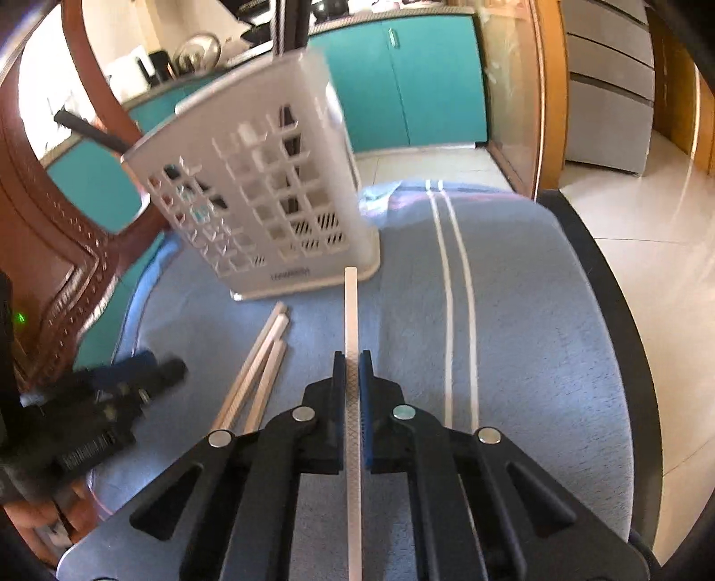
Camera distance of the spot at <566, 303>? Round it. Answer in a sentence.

It's about 0.12 meters away.

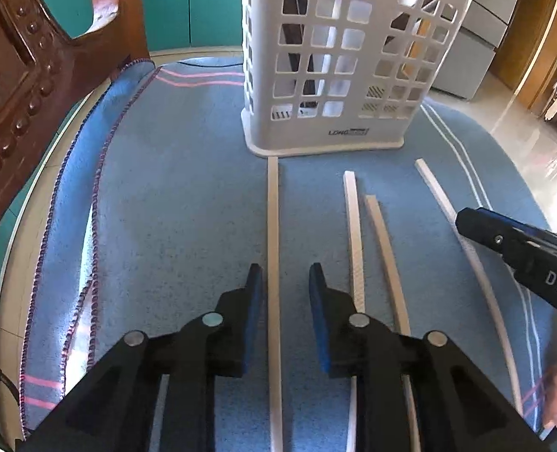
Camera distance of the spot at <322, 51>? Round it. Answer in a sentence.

It's about 0.11 meters away.

